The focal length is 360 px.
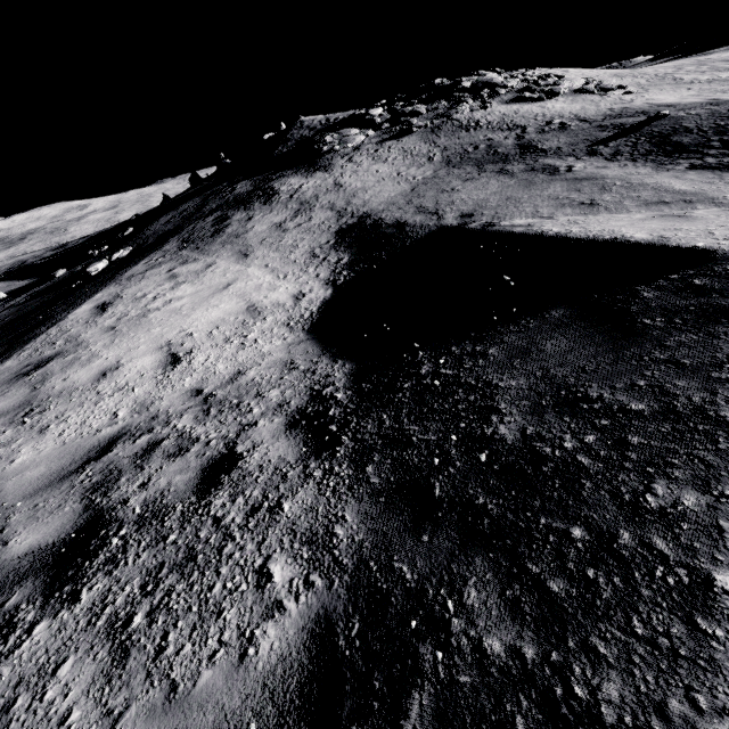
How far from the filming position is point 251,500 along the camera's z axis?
302 centimetres

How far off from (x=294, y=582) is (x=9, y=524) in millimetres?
3057

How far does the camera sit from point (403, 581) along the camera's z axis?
2061 mm

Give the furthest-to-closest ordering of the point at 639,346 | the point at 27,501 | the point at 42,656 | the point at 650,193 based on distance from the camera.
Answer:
the point at 650,193
the point at 27,501
the point at 639,346
the point at 42,656

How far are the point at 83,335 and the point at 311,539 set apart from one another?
8.07m

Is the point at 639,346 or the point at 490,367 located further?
the point at 490,367

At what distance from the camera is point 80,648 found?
213 centimetres

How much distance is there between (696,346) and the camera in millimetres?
2783

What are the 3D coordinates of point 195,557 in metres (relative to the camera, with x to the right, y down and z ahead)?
(-1.20, 1.37, 2.58)

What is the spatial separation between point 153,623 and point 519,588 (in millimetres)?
2114

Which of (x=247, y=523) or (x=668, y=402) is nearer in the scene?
(x=668, y=402)

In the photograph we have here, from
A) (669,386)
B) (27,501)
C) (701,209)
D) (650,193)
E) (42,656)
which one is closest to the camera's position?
(42,656)

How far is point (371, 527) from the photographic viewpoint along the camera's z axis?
249 centimetres

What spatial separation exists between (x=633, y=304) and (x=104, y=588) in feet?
16.8

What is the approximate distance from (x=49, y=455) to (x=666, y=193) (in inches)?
452

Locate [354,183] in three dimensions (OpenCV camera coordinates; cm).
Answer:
(-42, -774, 1562)

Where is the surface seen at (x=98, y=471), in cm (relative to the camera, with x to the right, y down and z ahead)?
(-287, 115, 393)

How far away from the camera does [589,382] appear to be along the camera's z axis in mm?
2916

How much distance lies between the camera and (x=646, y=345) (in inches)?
119

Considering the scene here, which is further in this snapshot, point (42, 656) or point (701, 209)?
point (701, 209)

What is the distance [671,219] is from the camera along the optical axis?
5883 millimetres

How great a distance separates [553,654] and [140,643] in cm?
218

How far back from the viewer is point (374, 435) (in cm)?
347
